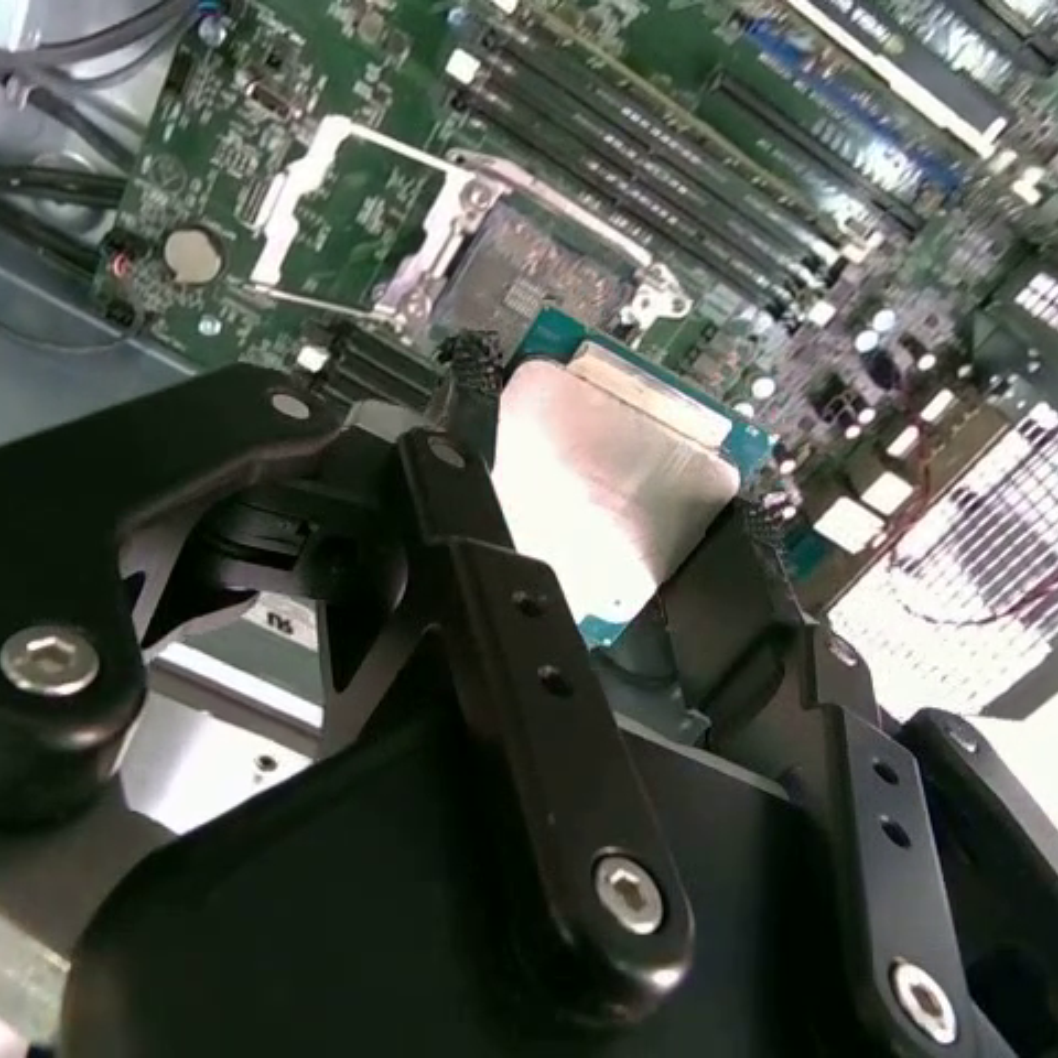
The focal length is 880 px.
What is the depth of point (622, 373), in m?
0.14
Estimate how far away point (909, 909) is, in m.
0.07
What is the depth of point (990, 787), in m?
0.10
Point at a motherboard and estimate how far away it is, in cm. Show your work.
Pixel: (765, 192)
Edges: (106, 247), (1021, 247)
Apparent span = 1021 - 106 = 915 px
Actual span: about 33.2 cm
Distance = focal length * actual span / apparent span = 880 * 33.2 / 915 = 31.9 cm
